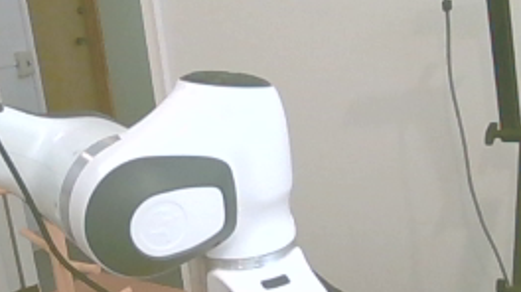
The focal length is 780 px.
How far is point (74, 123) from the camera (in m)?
0.606
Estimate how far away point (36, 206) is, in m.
0.605
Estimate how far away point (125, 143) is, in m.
0.533
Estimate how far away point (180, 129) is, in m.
0.535
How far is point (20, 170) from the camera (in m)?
0.593
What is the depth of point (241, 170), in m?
0.553
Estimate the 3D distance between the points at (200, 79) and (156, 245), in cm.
12.3
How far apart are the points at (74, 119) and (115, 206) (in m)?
0.139
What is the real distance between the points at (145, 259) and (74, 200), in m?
0.064
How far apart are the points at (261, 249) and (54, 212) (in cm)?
15.4
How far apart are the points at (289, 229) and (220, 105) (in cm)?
11.6
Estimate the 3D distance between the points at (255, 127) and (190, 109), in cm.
4.8
